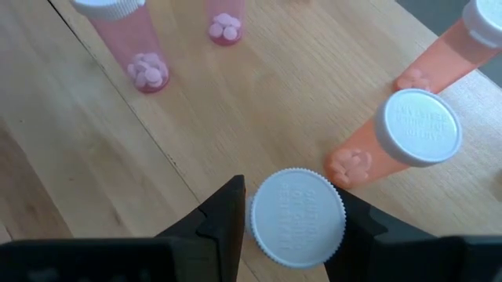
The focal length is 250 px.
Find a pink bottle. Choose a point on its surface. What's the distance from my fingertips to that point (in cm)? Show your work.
Where the fingertips would meet: pixel (280, 184), depth ≈ 10.9 cm
Pink bottle: pixel (119, 16), depth ≈ 9.2 cm
Ahead = object depth − fingertip depth = 9.2 − 10.9 = -1.7 cm
Right of the fingertips ≈ -6.1 cm
Down from the fingertips ≈ -6.4 cm
Distance = √(ahead² + right² + down²) = √((-1.7)² + (-6.1)² + (-6.4)²) = 9.0 cm
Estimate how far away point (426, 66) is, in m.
0.136
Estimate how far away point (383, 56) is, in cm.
16.8
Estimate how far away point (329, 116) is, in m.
0.149
